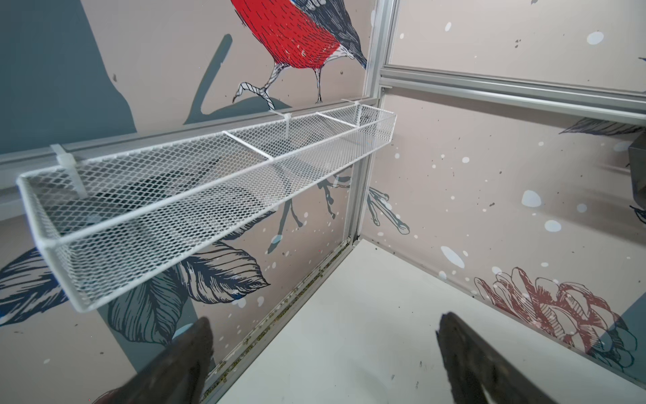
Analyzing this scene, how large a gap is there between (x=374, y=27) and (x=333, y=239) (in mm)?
493

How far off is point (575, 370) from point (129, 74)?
30.98 inches

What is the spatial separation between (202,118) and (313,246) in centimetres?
40.1

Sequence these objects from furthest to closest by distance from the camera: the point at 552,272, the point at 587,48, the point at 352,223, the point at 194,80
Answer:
1. the point at 352,223
2. the point at 552,272
3. the point at 587,48
4. the point at 194,80

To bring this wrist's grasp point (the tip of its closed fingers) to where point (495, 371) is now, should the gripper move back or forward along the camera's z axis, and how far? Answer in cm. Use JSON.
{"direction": "back", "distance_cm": 3.2}

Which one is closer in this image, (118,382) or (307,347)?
(118,382)

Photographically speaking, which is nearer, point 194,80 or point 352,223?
point 194,80

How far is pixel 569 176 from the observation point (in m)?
0.400

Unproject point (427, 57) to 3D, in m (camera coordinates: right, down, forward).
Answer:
(0.212, -0.263, 0.455)

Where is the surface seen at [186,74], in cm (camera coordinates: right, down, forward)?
(-13.9, -11.8, 23.3)

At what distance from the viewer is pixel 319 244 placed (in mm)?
609

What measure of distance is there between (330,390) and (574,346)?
52.9cm

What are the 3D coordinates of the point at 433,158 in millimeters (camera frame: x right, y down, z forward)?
(258, -84, 522)

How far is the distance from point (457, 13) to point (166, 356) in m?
0.570

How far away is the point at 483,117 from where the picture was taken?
0.442 meters

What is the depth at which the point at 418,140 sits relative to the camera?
529 mm

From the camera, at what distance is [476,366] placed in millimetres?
70

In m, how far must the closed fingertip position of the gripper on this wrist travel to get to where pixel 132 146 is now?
0.210

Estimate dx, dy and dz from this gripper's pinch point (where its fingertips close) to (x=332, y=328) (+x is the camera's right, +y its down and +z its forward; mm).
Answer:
(22, 194, 358)

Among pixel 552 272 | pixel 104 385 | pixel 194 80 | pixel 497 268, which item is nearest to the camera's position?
pixel 194 80

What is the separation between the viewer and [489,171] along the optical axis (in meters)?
0.468

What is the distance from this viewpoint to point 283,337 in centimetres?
43.4

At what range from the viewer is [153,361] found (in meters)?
0.072

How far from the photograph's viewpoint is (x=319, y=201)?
535 millimetres

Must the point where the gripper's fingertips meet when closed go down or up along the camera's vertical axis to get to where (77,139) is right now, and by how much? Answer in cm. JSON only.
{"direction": "up", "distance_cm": 9.5}

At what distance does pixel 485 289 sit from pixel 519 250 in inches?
4.92

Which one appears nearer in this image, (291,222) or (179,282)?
(179,282)
